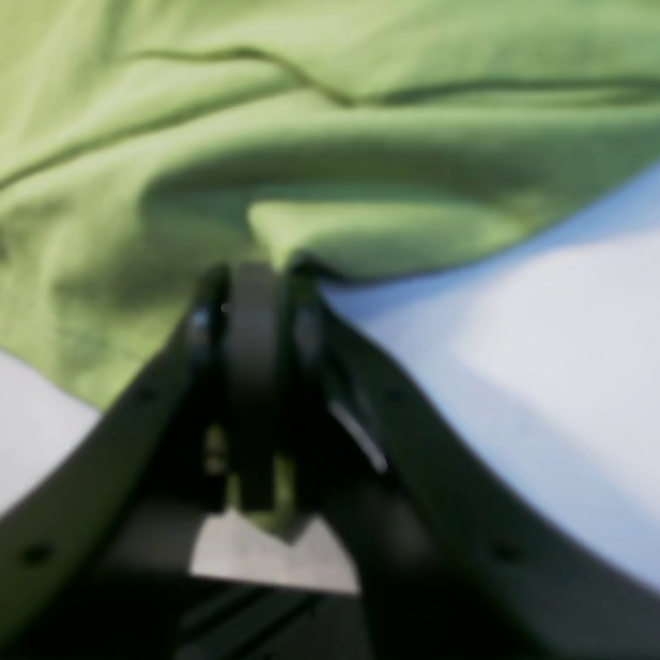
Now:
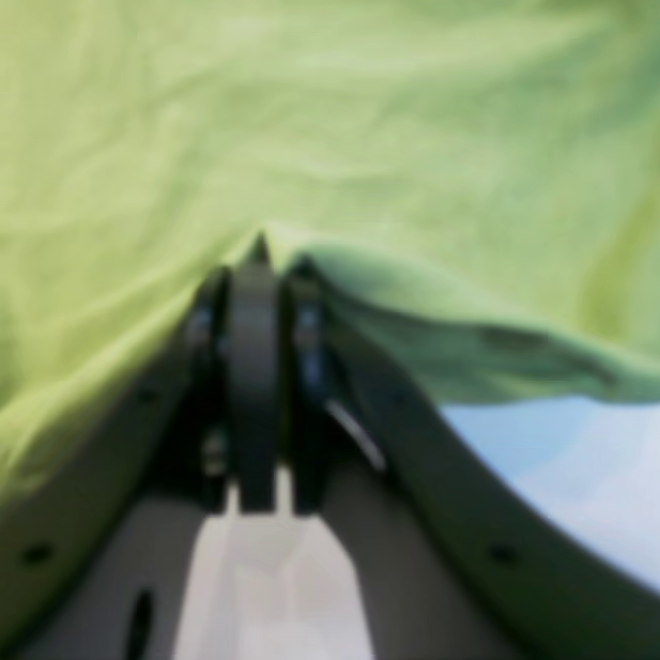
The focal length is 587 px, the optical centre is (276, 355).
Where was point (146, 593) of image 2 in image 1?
on the gripper
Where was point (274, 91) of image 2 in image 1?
out of view
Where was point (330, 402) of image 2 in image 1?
on the gripper
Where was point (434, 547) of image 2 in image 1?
on the gripper
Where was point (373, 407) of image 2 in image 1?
on the gripper
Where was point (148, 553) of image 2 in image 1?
on the gripper
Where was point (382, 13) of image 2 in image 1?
out of view
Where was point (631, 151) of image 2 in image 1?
out of view
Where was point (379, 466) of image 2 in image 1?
on the gripper
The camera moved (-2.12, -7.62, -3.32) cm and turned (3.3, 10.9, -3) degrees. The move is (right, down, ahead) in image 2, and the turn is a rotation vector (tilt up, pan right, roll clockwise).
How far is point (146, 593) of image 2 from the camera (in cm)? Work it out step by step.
Same point in image 1: it moves with the camera, so can't triangulate
Depth by eye ≈ 7.5 cm
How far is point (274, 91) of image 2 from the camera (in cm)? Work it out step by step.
Same point in image 1: out of view, so can't triangulate
Depth by eye ≈ 16.6 cm
